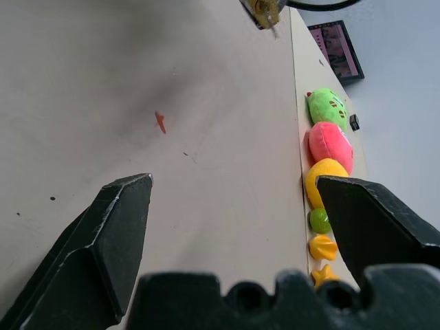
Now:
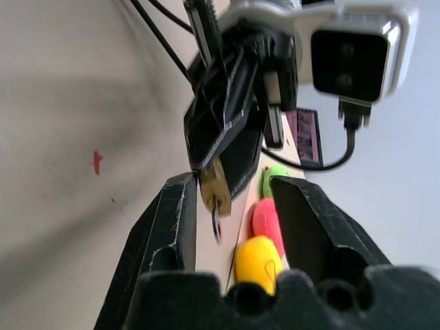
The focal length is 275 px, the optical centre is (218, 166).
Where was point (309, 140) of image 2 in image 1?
[342, 55]
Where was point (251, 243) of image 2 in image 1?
[317, 168]
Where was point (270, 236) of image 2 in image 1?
[334, 157]
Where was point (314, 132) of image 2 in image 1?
[345, 45]
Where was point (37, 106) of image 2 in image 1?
[95, 81]
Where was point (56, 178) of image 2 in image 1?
[133, 143]
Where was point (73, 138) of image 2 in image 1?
[133, 104]
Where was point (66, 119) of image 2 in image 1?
[121, 88]
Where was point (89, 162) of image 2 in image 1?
[154, 123]
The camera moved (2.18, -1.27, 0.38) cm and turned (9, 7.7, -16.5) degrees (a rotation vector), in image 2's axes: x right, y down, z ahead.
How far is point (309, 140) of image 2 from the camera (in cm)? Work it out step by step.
Same point in image 1: (342, 55)
Lens distortion: small
With the camera's turn undone = (342, 55) rotated by (-9, -7.7, 16.5) degrees = (314, 137)
Parallax in x = 314 - 309 = 5 px, too small to triangulate
Depth ≈ 96.8 cm
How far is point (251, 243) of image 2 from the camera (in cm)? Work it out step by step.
Same point in image 1: (317, 168)
Lens distortion: small
With the camera's turn undone = (317, 168) rotated by (-9, -7.7, 16.5) degrees = (268, 233)
Parallax in x = 268 - 251 = 17 px
Pixels from centre = 268 - 218 = 50 px
Depth = (focal length × move right - pixels from centre × move ahead) / parallax = (275 × 2.18 - 50 × 0.38) / 17 = (599.5 - 19) / 17 = 580.5 / 17 = 34.1 cm
